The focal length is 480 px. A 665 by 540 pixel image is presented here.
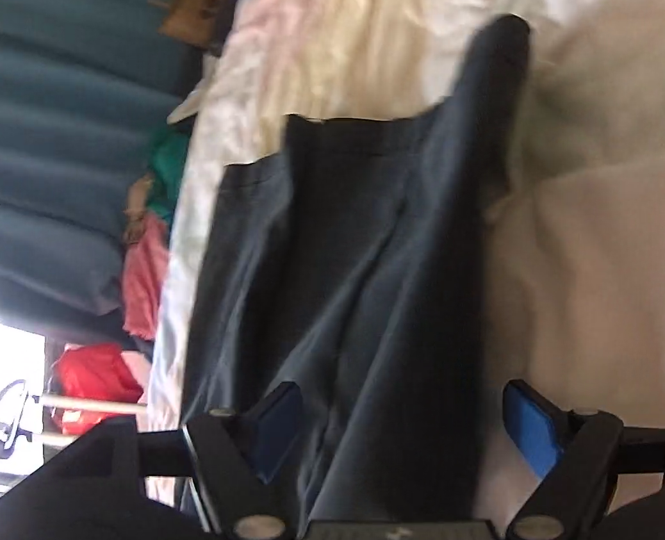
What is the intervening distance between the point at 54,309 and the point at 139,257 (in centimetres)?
43.4

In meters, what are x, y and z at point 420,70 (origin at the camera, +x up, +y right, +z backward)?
(0.123, 0.051, -0.272)

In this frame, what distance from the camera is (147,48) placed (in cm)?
149.5

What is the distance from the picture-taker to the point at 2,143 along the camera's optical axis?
4.435 ft

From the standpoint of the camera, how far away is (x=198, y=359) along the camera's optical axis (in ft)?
1.550

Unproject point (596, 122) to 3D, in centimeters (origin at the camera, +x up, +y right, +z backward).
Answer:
(5.4, 9.2, -14.7)

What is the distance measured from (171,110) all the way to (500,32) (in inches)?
63.24

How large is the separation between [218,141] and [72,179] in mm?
1178

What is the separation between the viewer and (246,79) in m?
0.572

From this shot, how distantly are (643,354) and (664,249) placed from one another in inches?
1.26

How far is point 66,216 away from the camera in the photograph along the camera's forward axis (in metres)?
1.503

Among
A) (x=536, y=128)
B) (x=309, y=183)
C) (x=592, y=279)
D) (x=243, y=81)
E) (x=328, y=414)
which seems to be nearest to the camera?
(x=592, y=279)

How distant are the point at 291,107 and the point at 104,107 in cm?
137.0

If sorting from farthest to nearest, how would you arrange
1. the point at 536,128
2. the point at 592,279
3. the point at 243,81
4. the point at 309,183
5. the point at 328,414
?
the point at 243,81, the point at 309,183, the point at 328,414, the point at 536,128, the point at 592,279

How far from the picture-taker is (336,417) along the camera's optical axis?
218mm

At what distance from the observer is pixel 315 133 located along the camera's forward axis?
1.055ft

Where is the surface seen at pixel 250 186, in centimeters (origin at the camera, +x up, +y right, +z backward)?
(8.0, -7.9, -45.0)

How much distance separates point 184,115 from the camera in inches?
49.72

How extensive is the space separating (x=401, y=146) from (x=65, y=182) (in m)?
1.591

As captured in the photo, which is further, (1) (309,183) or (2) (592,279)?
(1) (309,183)

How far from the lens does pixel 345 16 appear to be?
1.230 feet

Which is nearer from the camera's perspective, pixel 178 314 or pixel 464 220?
pixel 464 220

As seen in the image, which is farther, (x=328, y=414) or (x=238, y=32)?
(x=238, y=32)
